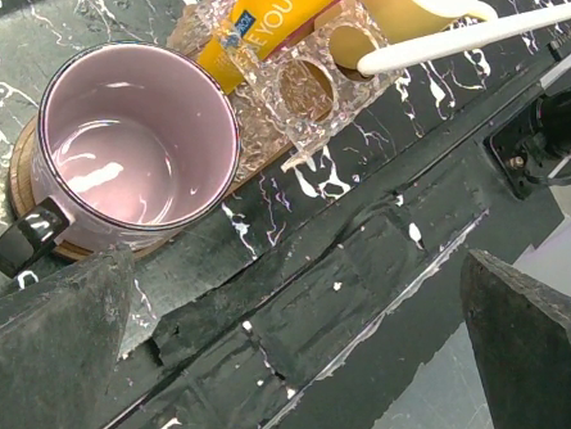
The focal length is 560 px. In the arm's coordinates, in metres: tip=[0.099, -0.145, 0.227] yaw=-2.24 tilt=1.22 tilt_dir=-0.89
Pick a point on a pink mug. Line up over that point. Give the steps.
Pink mug: at (134, 149)
Going straight down, the gripper lands at: (109, 310)
Gap right in the image ≈ -0.003 m
Gap up in the image ≈ 0.088 m
Image right, in the arm's axes = (cos(yaw), sin(yaw)) = (cos(-2.24), sin(-2.24)) = (-0.620, -0.784)
Image up, in the arm's axes = (-sin(yaw), cos(yaw)) = (0.784, -0.620)
Move = gap right × image right + gap up × image up = -0.003 × (-0.620, -0.784) + 0.088 × (0.784, -0.620) = (0.071, -0.052) m
New position = tip + move = (0.099, -0.145) + (0.071, -0.052) = (0.170, -0.197) m
Distance to move = √(0.071² + (-0.052)²) = 0.088 m
Lined up already (within 0.02 m)? 0.088 ≥ 0.02, so no
